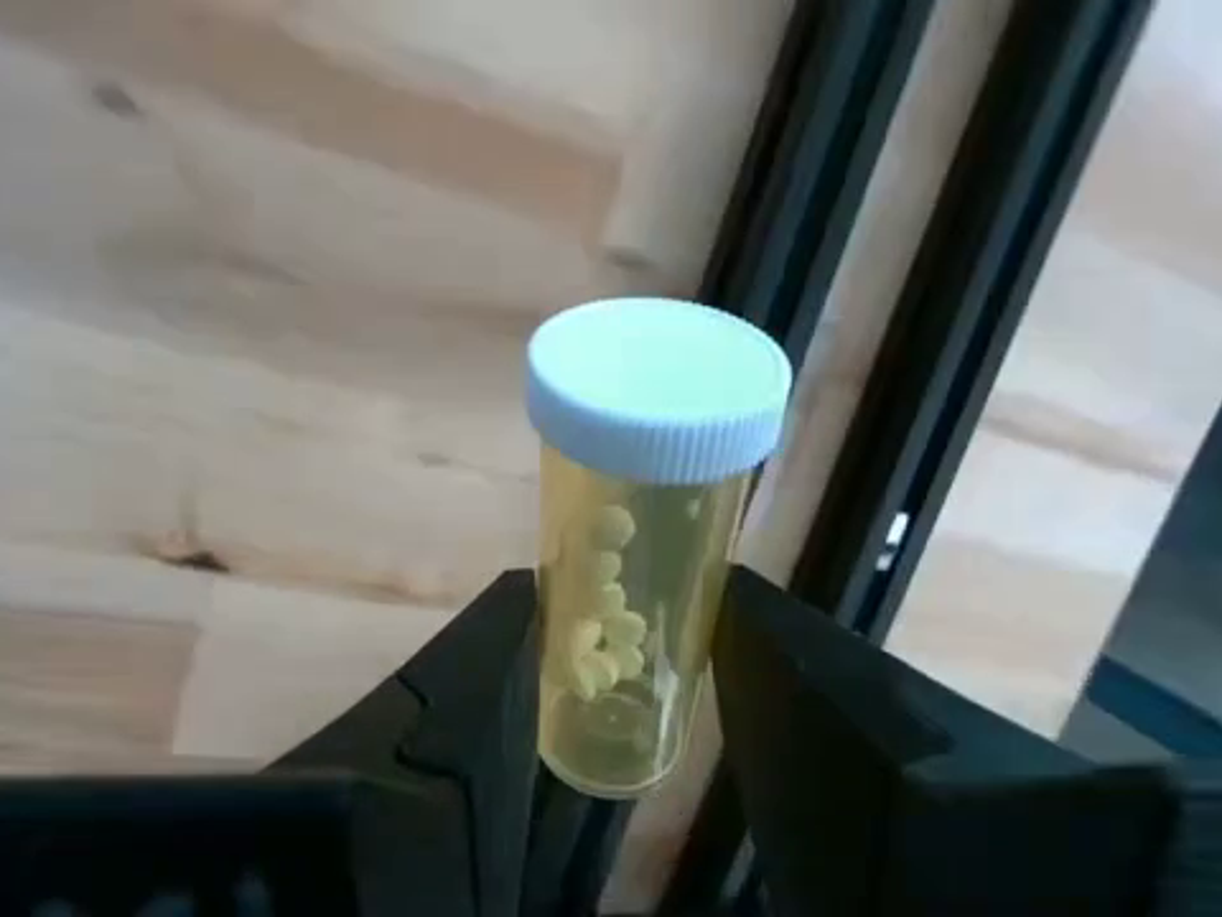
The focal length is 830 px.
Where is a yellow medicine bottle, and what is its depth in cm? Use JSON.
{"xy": [655, 373], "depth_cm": 8.2}
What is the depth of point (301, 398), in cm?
17.0
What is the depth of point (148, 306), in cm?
15.6
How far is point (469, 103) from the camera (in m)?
0.164
